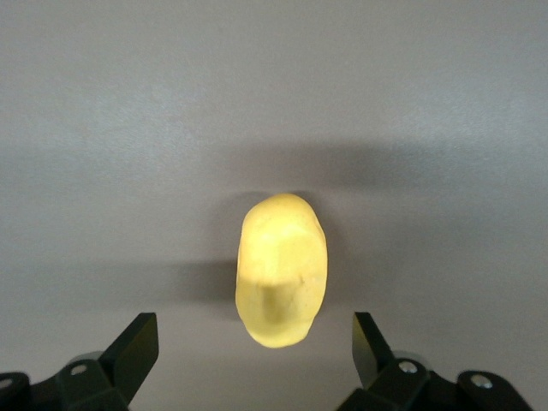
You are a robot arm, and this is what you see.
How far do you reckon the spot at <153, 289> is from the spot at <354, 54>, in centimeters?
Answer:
20.0cm
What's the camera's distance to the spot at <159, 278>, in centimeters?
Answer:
22.4cm
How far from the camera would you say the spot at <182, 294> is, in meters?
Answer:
0.226m
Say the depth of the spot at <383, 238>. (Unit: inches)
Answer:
8.7in
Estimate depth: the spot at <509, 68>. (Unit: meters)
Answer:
0.205m
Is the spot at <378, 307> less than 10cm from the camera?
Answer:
no
